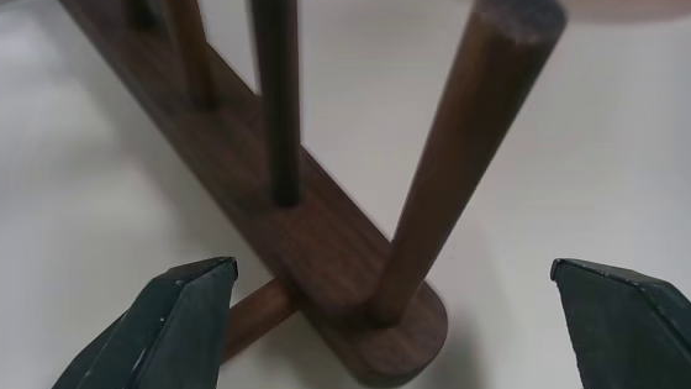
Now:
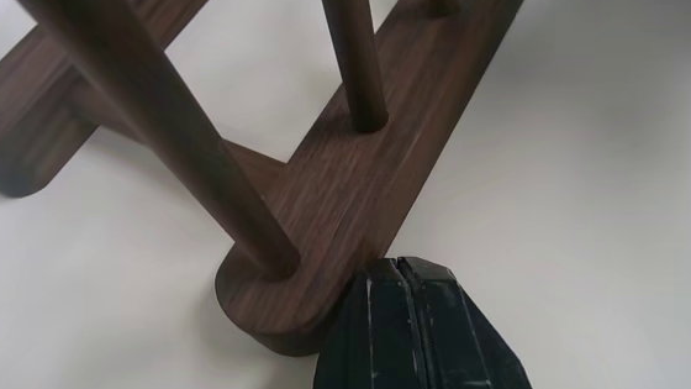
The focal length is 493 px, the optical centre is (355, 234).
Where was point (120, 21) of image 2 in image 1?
on the gripper
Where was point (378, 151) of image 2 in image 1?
moved
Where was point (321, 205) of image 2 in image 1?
moved
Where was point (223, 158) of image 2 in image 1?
on the gripper
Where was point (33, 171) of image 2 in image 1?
out of view
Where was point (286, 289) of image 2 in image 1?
moved
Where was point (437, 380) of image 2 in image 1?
on the gripper
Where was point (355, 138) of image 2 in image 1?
moved
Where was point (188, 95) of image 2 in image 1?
on the gripper
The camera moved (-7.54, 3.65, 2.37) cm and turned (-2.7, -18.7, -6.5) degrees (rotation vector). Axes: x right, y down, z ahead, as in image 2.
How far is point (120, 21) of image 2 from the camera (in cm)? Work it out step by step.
Same point in image 1: it moves with the camera, so can't triangulate
Depth by eye ≈ 5.4 cm
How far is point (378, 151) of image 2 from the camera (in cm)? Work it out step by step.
Same point in image 1: it moved, so can't triangulate
Depth by eye ≈ 10.3 cm
